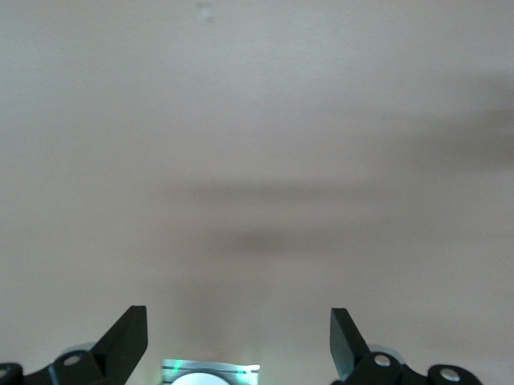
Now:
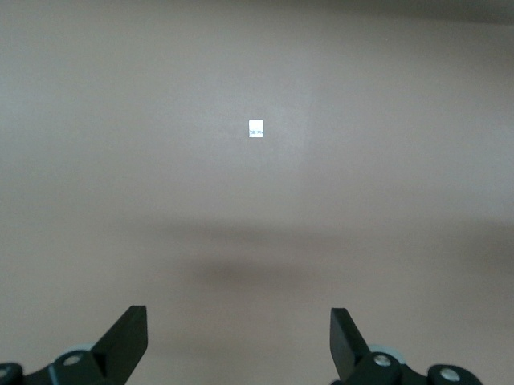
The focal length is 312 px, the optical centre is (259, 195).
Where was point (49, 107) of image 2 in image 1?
out of view
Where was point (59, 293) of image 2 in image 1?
[31, 217]
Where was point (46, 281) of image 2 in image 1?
[16, 206]
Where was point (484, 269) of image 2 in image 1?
[485, 159]
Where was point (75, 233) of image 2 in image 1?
[33, 154]
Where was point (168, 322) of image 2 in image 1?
[142, 238]
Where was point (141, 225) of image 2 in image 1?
[98, 139]
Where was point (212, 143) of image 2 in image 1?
[158, 35]
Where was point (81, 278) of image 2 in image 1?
[49, 201]
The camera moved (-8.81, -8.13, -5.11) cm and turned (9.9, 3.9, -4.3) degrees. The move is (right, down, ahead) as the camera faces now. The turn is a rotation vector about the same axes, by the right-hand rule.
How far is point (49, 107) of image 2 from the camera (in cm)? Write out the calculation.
Match in image 1: out of view, so can't triangulate
Estimated depth ≈ 54.0 cm
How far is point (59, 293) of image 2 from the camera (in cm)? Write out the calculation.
Match in image 1: (31, 217)
Lens distortion: small
Corrected for the turn = (31, 217) rotated by (-9.9, -3.9, 4.3) degrees = (-13, 256)
Disparity in x = -13 - 59 = -72 px
Pixels from centre = -13 - 259 = -272 px
Depth = (focal length * move right - pixels from centre * move ahead) / disparity = (312 * (-8.81) - (-272) * (-5.11)) / (-72) = (-2748.72 - 1389.92) / (-72) = -4138.64 / (-72) = 57.5 cm
